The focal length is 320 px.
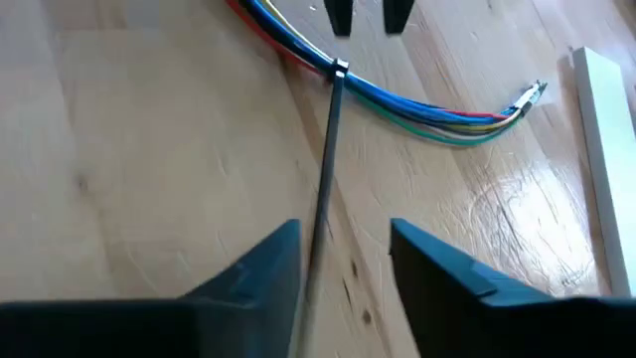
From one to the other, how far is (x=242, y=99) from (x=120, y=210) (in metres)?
0.067

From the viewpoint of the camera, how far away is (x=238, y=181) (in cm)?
13.4

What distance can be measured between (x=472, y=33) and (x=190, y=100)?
206 mm

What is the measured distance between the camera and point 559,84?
10.41 inches

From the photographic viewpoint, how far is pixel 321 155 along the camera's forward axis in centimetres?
15.4

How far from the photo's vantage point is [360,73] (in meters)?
0.178

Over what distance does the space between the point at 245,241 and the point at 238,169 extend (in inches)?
1.18

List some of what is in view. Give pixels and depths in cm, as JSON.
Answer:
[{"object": "thin dark ziptie", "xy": [327, 159], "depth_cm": 15.4}]

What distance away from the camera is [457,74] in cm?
21.3

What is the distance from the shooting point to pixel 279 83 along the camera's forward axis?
155mm

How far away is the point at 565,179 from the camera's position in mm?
234

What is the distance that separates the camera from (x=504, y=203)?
199 mm

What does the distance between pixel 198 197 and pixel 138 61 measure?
0.203 feet

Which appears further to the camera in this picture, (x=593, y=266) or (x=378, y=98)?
(x=593, y=266)

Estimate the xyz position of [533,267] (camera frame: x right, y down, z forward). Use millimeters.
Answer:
(130, 53, 194)

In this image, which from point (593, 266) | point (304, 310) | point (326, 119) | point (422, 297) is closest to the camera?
point (422, 297)

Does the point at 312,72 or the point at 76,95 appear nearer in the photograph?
the point at 76,95

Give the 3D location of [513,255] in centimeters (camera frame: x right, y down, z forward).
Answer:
(11.5, 4.4, 19.0)
